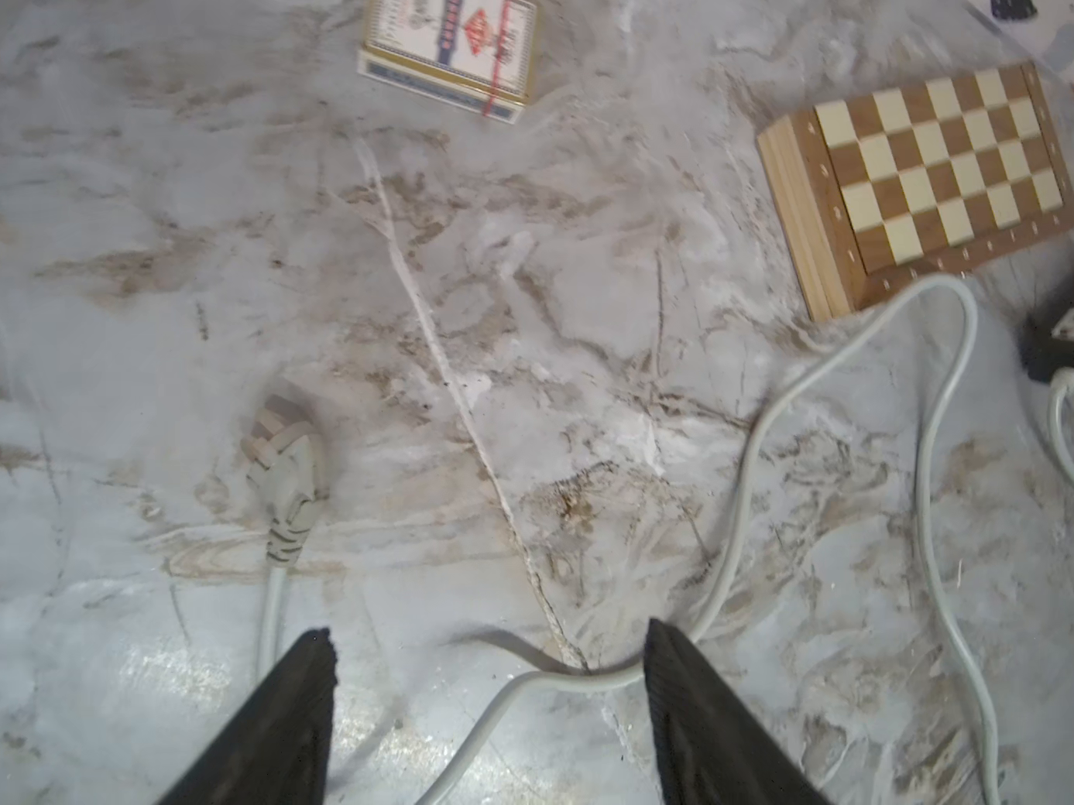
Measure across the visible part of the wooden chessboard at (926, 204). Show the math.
Actual span ≈ 12.1 cm
Edges: (891, 89), (947, 271)
Apparent span = √((947 - 891)² + (271 - 89)²) = 190 px
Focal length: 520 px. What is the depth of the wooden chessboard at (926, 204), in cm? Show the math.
Distance from the camera = focal length × actual span / apparent span = 520 × 12.1 / 190 = 33.1 cm
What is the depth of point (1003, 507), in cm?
38.0
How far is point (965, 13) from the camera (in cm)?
43.7
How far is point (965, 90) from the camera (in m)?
0.37
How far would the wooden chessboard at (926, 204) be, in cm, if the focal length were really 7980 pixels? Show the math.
Distance from the camera = focal length × actual span / apparent span = 7980 × 12.1 / 190 = 508.2 cm
